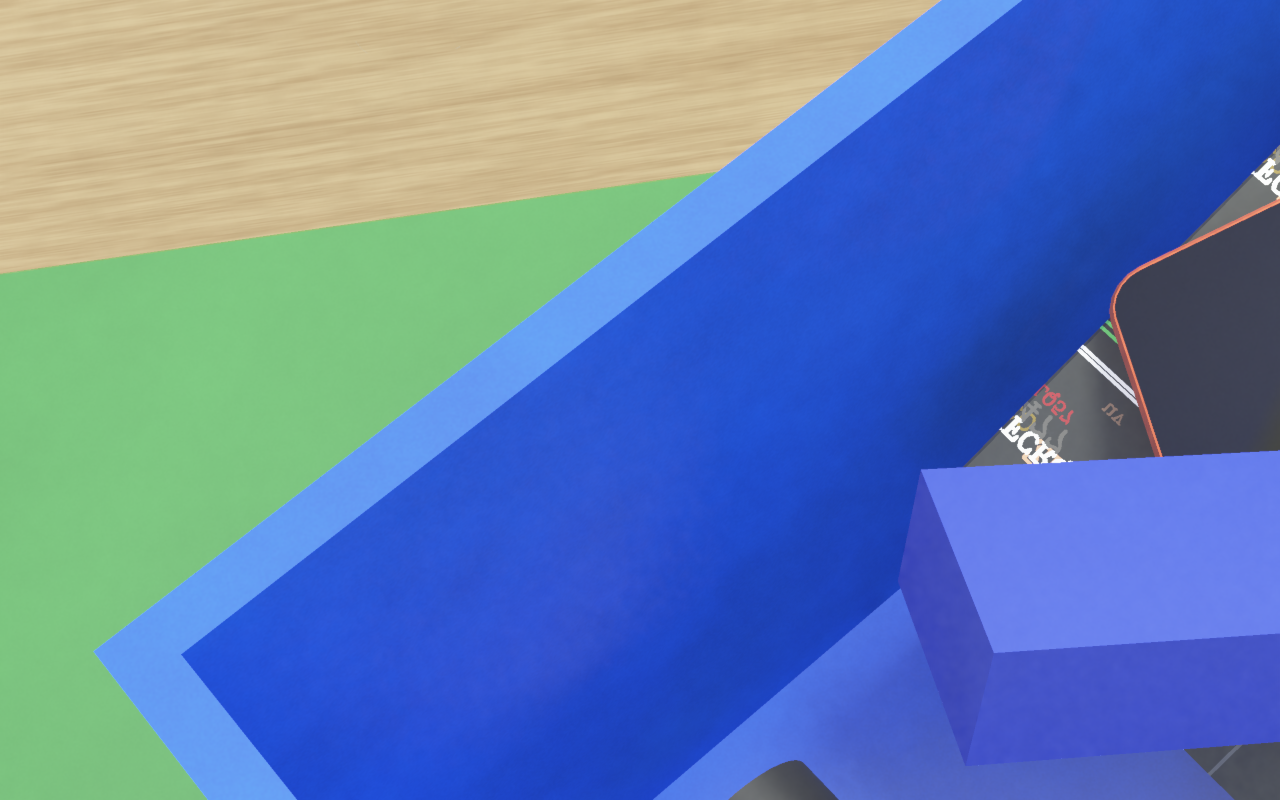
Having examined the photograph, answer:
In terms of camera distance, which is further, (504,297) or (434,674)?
(504,297)

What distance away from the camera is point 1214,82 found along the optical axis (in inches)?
19.82

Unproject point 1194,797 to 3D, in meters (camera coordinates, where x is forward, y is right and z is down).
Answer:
(0.551, 0.143, 0.103)

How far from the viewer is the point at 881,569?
1.871 feet

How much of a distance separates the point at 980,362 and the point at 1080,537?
0.429 feet

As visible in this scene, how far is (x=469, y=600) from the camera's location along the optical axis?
0.42 meters

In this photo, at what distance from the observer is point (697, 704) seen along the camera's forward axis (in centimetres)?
54.4

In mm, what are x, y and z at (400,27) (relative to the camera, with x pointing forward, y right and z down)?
(1096, -123, -191)

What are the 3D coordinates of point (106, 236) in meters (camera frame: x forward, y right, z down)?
(1.230, -0.307, -0.094)

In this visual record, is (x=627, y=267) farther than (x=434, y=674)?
No

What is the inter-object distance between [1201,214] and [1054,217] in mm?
81

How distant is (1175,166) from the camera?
1.712 feet

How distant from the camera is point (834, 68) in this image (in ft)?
3.79

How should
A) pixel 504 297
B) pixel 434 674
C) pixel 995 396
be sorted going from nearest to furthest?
pixel 434 674 → pixel 995 396 → pixel 504 297

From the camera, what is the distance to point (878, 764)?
1.857ft

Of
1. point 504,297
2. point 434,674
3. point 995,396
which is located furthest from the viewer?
point 504,297

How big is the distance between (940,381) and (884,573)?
0.265 feet

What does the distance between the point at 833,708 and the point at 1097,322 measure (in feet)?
0.41

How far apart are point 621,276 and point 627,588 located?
0.329 ft

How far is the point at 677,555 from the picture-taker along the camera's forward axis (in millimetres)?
475

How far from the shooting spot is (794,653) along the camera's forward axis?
1.863ft

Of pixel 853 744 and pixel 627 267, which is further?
pixel 853 744

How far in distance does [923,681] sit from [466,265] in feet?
0.65
